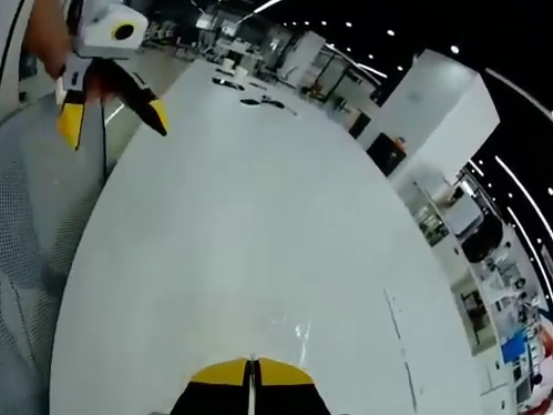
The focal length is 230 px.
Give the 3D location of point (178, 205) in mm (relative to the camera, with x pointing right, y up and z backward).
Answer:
(-148, 6, -337)

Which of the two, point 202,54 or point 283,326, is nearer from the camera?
point 283,326

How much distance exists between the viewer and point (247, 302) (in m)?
0.281

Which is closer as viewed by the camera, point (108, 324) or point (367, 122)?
point (108, 324)

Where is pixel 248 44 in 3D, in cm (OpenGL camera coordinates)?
(-54.0, 416.5, -486.0)

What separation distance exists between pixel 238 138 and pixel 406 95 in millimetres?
3180

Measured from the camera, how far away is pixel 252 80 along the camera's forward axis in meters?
1.416

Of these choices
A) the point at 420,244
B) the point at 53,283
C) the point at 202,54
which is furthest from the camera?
the point at 202,54

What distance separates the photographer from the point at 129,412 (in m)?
0.119

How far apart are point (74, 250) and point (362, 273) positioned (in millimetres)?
517

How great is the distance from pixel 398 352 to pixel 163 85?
3575 millimetres

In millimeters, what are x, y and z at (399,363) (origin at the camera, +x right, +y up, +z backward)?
(254, -287, -336)

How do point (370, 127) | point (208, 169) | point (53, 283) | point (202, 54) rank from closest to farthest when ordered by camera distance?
1. point (53, 283)
2. point (208, 169)
3. point (370, 127)
4. point (202, 54)

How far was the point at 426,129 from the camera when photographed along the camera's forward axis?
7.459 feet

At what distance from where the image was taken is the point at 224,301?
265 mm

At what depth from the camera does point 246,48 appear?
15.509ft

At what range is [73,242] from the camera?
8.41 inches

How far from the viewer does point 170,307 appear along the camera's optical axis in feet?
0.733

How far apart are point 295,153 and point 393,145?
229.2 cm

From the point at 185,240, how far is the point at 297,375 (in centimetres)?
26.0

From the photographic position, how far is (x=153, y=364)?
169 mm

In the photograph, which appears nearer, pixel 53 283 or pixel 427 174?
pixel 53 283

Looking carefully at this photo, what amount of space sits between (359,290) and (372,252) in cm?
16.4
